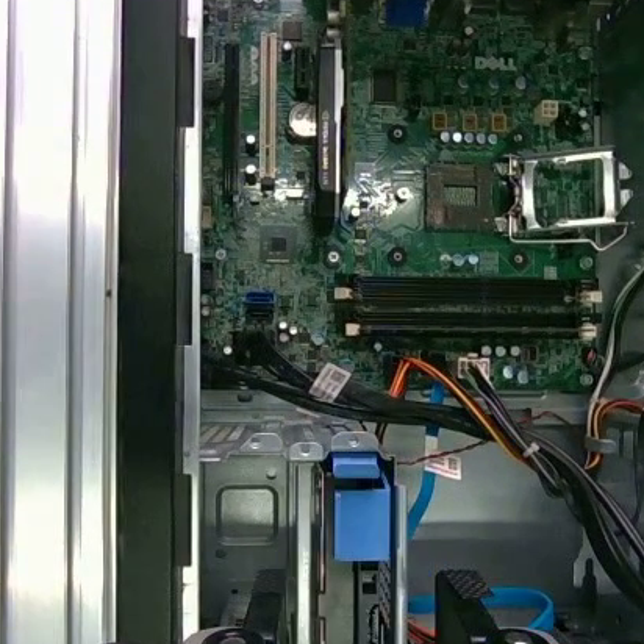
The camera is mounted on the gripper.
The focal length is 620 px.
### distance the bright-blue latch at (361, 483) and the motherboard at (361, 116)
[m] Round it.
0.24 m

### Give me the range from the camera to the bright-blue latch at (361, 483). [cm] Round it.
23 cm

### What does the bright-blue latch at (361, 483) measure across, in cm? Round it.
2 cm

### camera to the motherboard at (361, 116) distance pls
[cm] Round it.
38 cm

